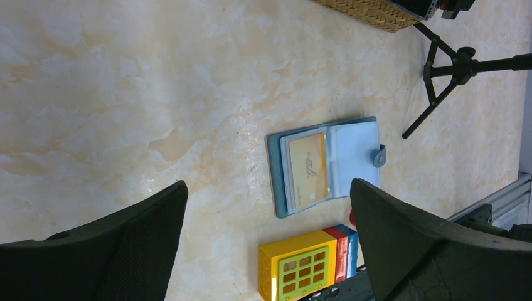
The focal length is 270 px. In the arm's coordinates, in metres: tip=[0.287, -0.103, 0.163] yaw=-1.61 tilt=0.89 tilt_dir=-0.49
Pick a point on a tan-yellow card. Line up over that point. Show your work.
Tan-yellow card: at (307, 147)
Spot straight below the gripper: (202, 157)
Offset right in the picture ≈ 0.125 m
Offset up in the picture ≈ 0.006 m
Picture right, in the arm's axes = (cos(yaw), sin(yaw)) = (cos(-1.61), sin(-1.61)) = (-0.039, -0.999)
Picture up, in the arm's axes = (-sin(yaw), cos(yaw)) = (0.999, -0.039)
Move = offset right * picture right + offset up * picture up = 0.125 * (-0.039, -0.999) + 0.006 * (0.999, -0.039) = (0.001, -0.125) m
New position = tip + move = (0.287, -0.103) + (0.001, -0.125) = (0.288, -0.228) m
Length of the move = sqrt(0.001^2 + (-0.125)^2) = 0.125 m
Lined up to begin with (within 0.02 m)? 0.125 >= 0.02, so no
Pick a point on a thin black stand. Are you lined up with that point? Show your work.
Thin black stand: at (466, 67)
Spot straight below the gripper: (202, 157)
Offset right in the picture ≈ 0.345 m
Offset up in the picture ≈ 0.114 m
Picture right, in the arm's axes = (cos(yaw), sin(yaw)) = (cos(-1.61), sin(-1.61)) = (-0.039, -0.999)
Picture up, in the arm's axes = (-sin(yaw), cos(yaw)) = (0.999, -0.039)
Move = offset right * picture right + offset up * picture up = 0.345 * (-0.039, -0.999) + 0.114 * (0.999, -0.039) = (0.100, -0.349) m
New position = tip + move = (0.287, -0.103) + (0.100, -0.349) = (0.387, -0.452) m
Length of the move = sqrt(0.100^2 + (-0.349)^2) = 0.363 m
Lined up (within 0.02 m)? 0.363 >= 0.02, so no
